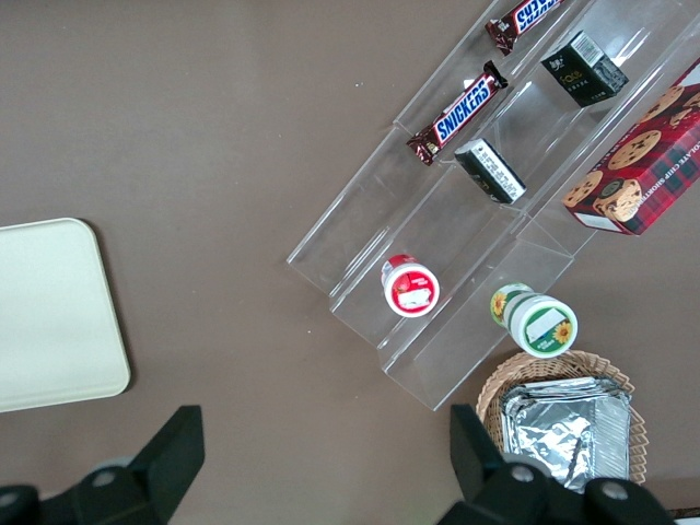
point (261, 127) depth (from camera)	57.6 cm.
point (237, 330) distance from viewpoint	62.7 cm.
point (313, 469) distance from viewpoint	66.7 cm.
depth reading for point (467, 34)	55.9 cm.
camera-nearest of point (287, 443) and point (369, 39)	Point (369, 39).
